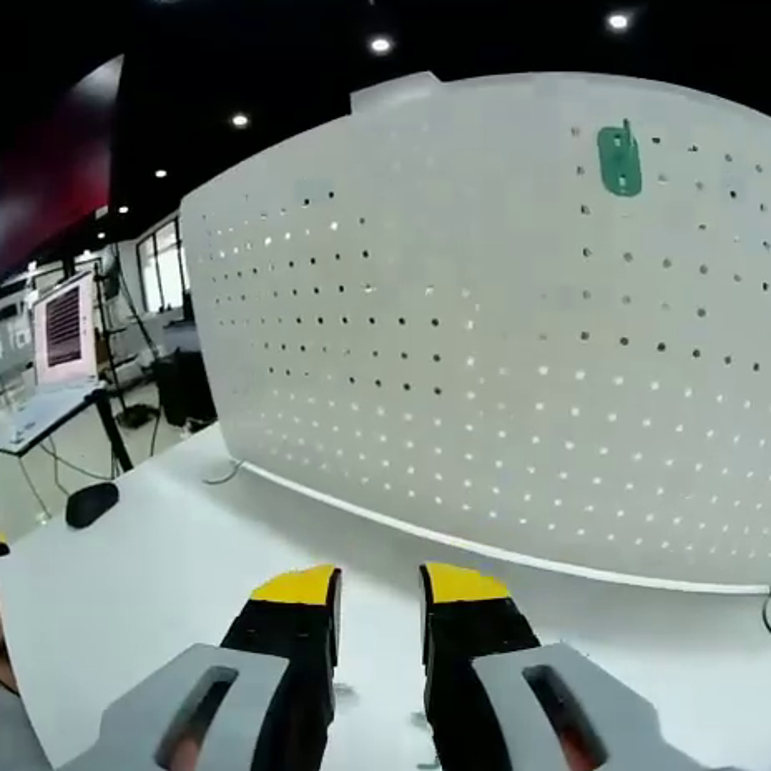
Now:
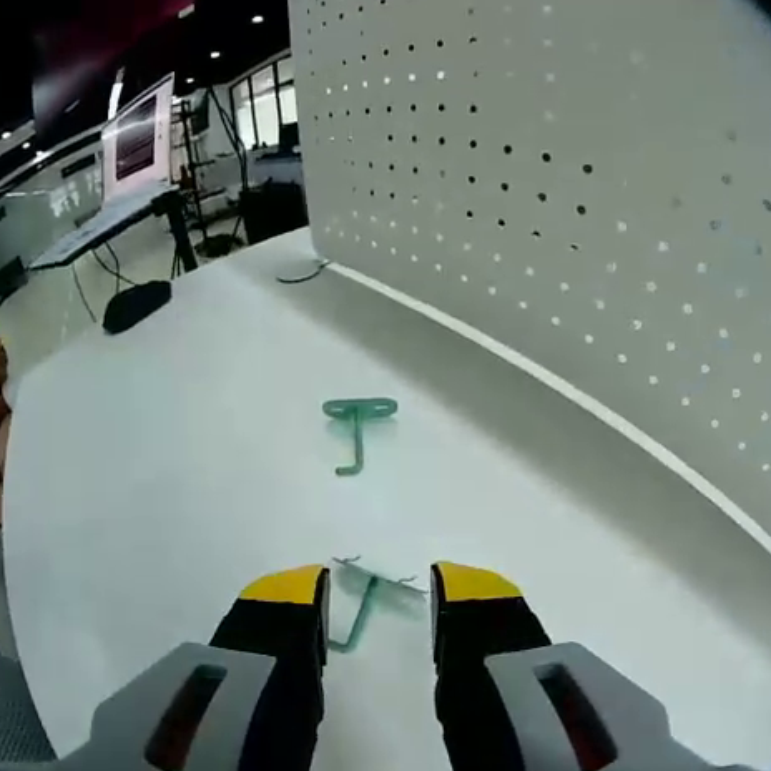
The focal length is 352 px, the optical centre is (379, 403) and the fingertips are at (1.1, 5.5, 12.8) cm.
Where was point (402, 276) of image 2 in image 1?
[311, 473]
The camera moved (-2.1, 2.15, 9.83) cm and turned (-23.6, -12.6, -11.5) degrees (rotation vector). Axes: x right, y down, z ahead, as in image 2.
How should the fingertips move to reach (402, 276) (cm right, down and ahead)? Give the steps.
Same point in image 1: (311, 473)
Lens distortion: too large to triangulate
Depth by eye ≈ 29.9 cm
Right of the camera ≈ 2.1 cm
Down from the camera ≈ -11.3 cm
From the fingertips = (right, down, depth) - fingertips = (2.1, -11.3, 29.9) - (1.1, 5.5, 12.8) = (1.0, -16.8, 17.1) cm
Between the fingers? no
